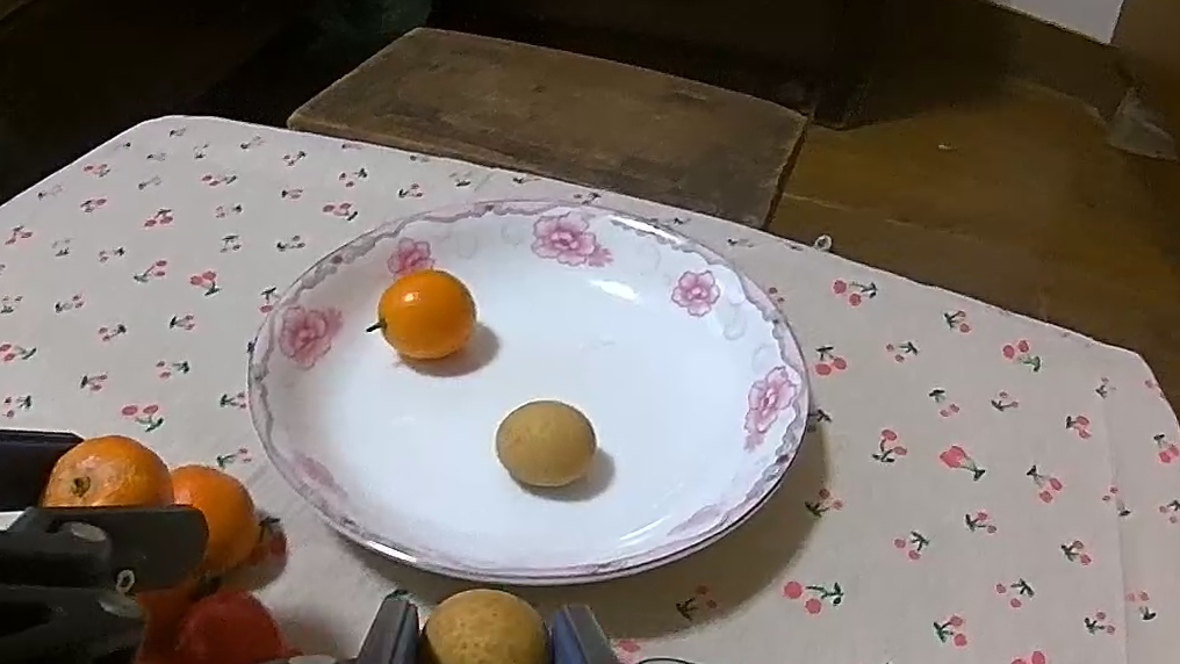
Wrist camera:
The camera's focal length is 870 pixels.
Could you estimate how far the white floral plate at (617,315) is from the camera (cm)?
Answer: approximately 33.4cm
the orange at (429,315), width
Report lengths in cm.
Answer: approximately 3.4cm
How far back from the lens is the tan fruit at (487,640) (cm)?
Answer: approximately 13.6cm
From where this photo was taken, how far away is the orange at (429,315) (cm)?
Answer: approximately 30.3cm
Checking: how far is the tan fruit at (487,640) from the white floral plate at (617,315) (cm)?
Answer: approximately 21.9cm
